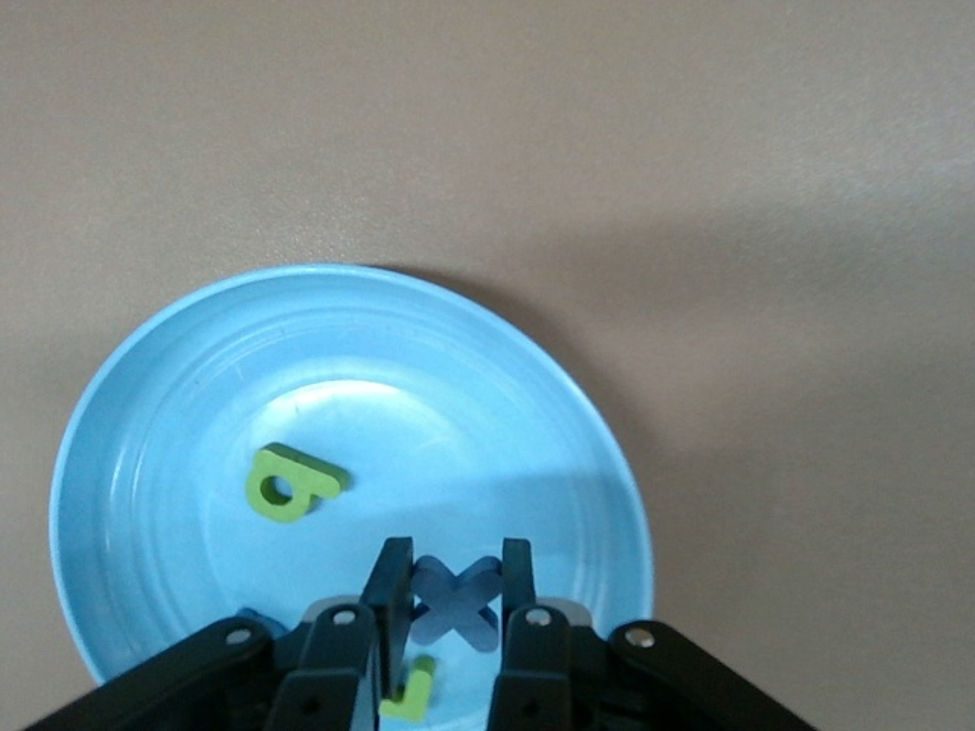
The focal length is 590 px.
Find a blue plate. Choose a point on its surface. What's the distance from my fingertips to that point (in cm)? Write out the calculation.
Where the fingertips would meet: pixel (455, 595), depth ≈ 16.4 cm
Blue plate: pixel (468, 442), depth ≈ 20.1 cm
Ahead = object depth - fingertip depth = 20.1 - 16.4 = 3.7 cm
Right of the fingertips ≈ 0.2 cm
Down from the fingertips ≈ -3.8 cm
Distance = sqrt(ahead^2 + right^2 + down^2) = sqrt(3.7^2 + 0.2^2 + (-3.8)^2) = 5.3 cm
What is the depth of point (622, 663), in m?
0.11
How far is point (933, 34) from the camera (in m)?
0.17
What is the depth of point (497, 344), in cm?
17.7
